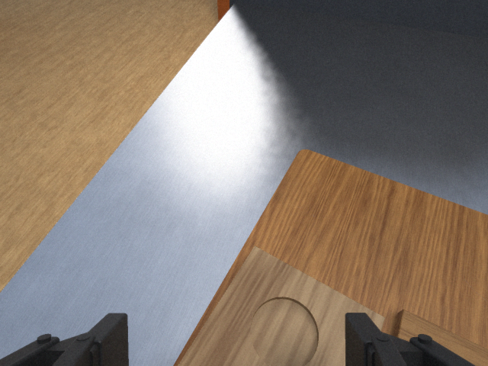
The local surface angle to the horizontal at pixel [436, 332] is 0°.
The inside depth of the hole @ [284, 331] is 0.5cm.
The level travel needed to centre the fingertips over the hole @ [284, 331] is 3.3cm.
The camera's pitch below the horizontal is 52°.
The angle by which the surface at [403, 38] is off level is 0°.
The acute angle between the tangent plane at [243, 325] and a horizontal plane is 0°.
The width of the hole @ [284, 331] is 4.2cm.
